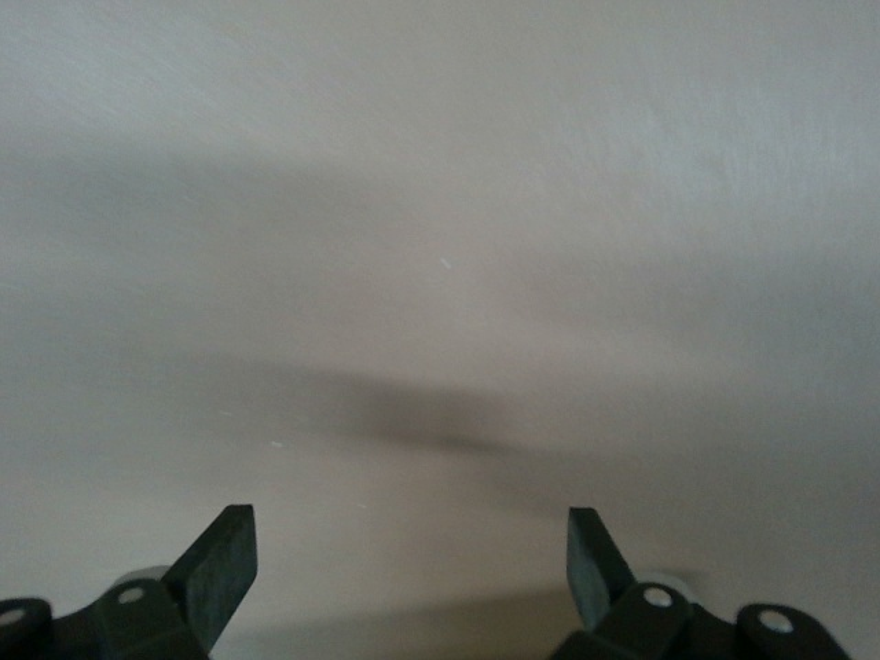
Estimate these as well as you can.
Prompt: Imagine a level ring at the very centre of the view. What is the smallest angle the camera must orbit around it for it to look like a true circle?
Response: 16 deg

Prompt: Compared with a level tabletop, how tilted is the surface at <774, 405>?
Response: 0 deg

